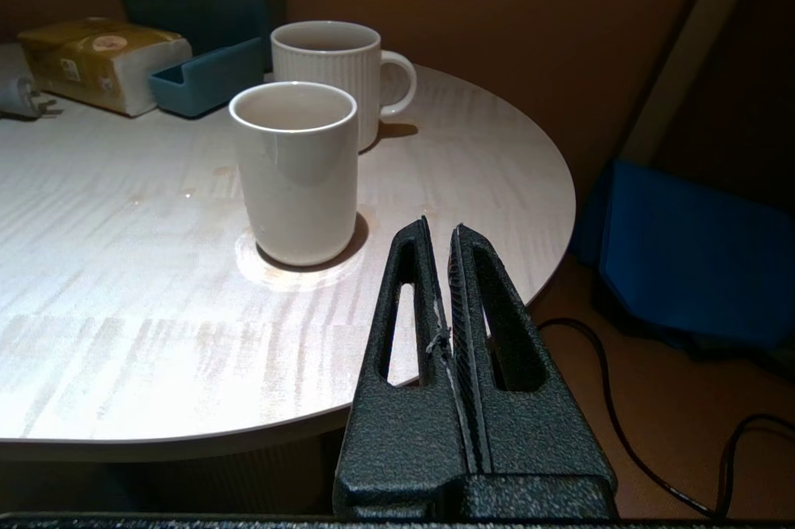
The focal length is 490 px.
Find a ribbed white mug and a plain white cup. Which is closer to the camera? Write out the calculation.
Ribbed white mug: pixel (333, 66), depth ≈ 38.6 cm
Plain white cup: pixel (297, 171), depth ≈ 26.6 cm
Compare the depths: 26.6 < 38.6
Closer to the camera: plain white cup
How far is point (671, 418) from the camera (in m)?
0.61
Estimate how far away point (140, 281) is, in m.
0.31
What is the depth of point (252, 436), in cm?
24.1
